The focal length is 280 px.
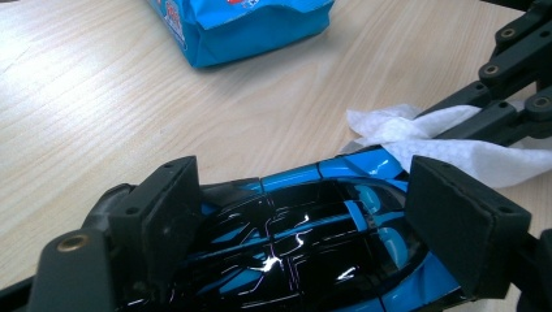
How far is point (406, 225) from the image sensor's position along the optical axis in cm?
9.1

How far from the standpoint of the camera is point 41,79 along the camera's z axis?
0.18 metres

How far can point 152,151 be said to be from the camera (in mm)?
149

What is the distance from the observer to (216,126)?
0.530 feet

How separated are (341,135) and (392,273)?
8.7 cm

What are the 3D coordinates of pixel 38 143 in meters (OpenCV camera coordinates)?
(-0.126, -0.007, 0.149)

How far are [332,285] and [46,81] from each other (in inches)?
8.17

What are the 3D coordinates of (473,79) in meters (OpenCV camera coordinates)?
(0.140, -0.054, 0.199)

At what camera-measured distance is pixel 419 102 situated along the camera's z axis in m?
0.18

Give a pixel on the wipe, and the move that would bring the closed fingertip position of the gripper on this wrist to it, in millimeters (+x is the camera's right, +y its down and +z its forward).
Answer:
[417, 139], offset (47, -14, -1)

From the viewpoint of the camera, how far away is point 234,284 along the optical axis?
81mm

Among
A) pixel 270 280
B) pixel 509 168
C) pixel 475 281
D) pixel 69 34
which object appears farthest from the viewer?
pixel 69 34

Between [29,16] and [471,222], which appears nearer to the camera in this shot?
[471,222]

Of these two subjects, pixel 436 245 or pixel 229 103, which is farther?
pixel 229 103

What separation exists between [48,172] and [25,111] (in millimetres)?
53

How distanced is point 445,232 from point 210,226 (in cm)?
6.6

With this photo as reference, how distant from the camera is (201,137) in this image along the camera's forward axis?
157 mm

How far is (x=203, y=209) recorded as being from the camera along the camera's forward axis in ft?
0.30
